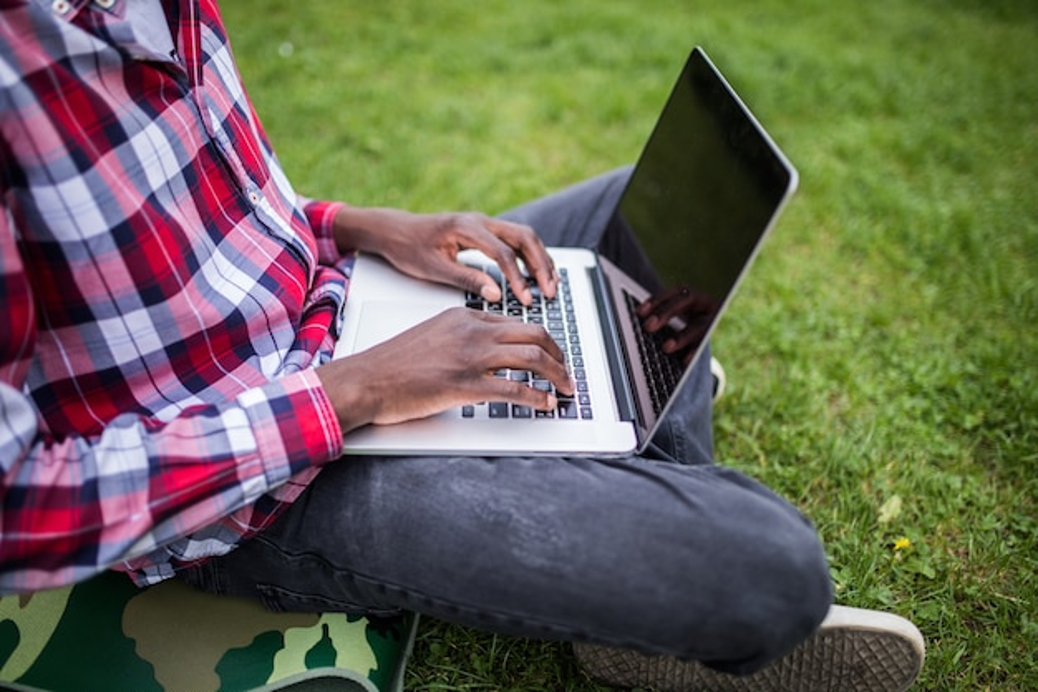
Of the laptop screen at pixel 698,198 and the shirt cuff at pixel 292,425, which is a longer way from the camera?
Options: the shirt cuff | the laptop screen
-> the laptop screen
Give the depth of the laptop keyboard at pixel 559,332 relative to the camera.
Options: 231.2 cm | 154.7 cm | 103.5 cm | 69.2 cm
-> 103.5 cm
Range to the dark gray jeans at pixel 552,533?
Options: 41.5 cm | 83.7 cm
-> 83.7 cm
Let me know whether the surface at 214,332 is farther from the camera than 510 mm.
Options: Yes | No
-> Yes
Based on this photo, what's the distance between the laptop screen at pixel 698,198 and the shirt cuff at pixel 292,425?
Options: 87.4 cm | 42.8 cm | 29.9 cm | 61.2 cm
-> 42.8 cm
